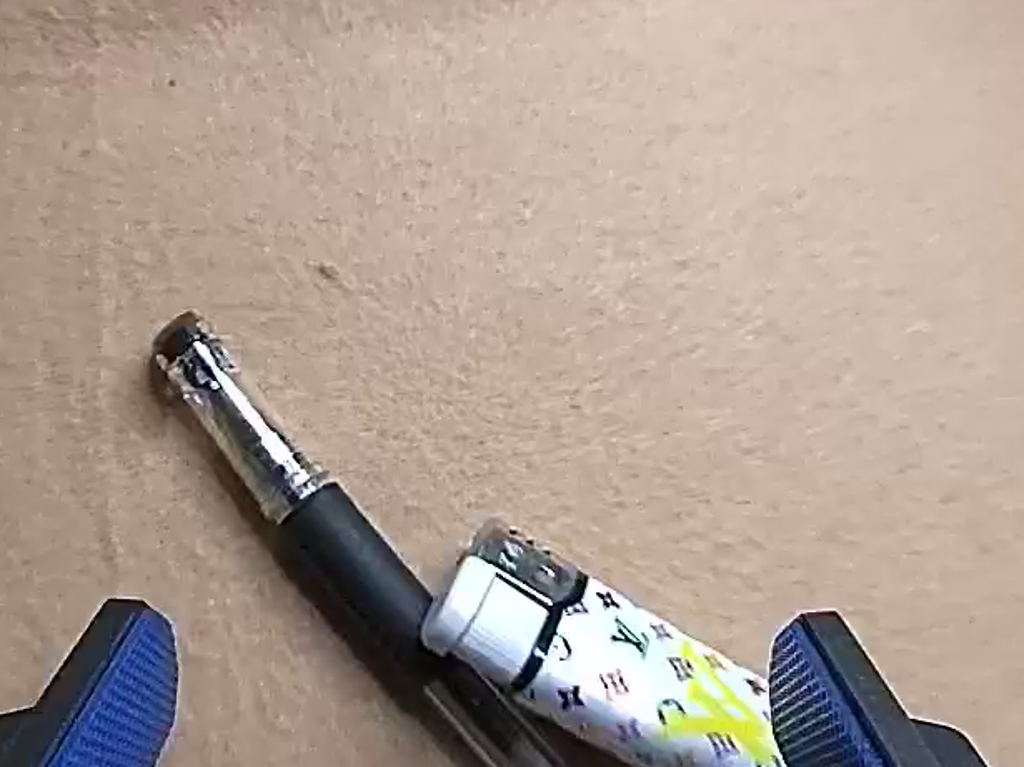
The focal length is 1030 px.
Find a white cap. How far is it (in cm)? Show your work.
Position in the image: (483, 623)
Opposite edges: (442, 596), (534, 648)
Span in pixels = sqrt((534 - 442)^2 + (648 - 596)^2) = 106 px
Actual span ≈ 1.4 cm
Distance from the camera = focal length * actual span / span in pixels = 1030 * 1.4 / 106 = 13.6 cm
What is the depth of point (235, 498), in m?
0.144
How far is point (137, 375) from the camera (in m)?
0.148
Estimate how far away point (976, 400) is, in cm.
17.2
